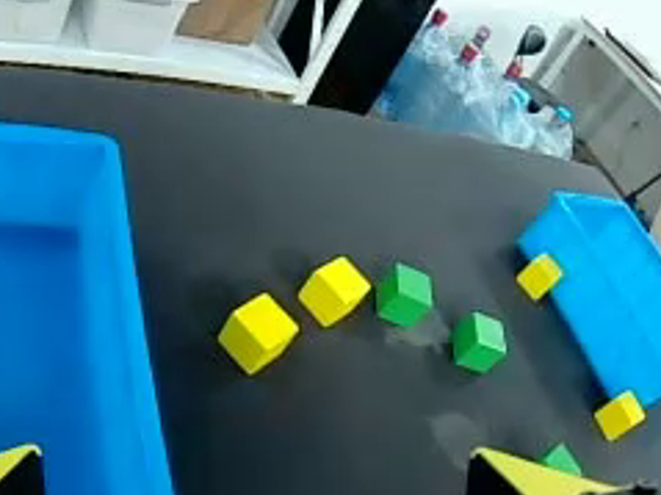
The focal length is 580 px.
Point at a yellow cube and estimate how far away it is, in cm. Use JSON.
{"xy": [261, 330], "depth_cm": 32.9}
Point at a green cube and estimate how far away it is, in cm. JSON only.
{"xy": [402, 294], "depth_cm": 38.4}
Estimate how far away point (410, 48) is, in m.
2.008
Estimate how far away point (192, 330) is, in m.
0.346
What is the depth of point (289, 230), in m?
0.440
